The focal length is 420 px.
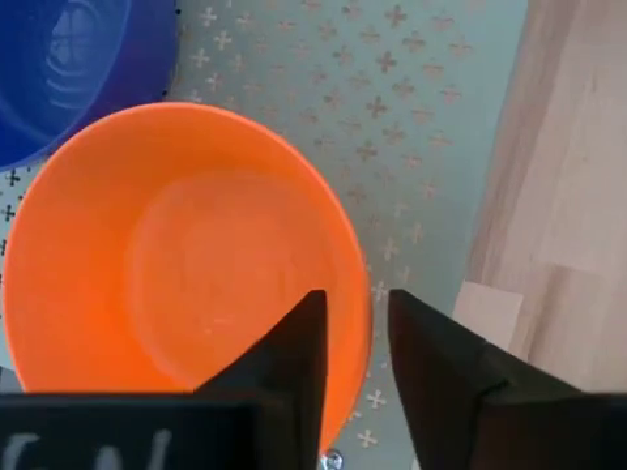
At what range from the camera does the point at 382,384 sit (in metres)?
0.15

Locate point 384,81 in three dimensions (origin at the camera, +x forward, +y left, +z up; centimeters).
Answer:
(14.5, -2.4, 5.3)

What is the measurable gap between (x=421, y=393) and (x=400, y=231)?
2.94 inches

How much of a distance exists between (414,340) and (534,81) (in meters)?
0.25

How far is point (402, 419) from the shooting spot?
15.0cm

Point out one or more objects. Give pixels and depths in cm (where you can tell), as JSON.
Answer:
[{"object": "blue mini bowl", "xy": [45, 72], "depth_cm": 18.0}, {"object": "orange mini bowl", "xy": [162, 248]}]

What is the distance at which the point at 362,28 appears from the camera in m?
0.15

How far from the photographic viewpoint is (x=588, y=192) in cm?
26.6

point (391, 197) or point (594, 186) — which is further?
point (594, 186)

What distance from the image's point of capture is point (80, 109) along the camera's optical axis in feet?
0.57

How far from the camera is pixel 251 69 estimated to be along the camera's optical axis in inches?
6.18

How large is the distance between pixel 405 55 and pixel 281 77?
0.04 meters

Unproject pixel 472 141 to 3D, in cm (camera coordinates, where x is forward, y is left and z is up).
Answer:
(13.9, -5.2, 3.1)

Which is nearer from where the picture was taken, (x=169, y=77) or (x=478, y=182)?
(x=478, y=182)

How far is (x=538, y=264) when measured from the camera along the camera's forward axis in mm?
275

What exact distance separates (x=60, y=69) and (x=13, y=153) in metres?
0.04

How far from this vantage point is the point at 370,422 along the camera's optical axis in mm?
152

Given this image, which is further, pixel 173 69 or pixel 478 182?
pixel 173 69
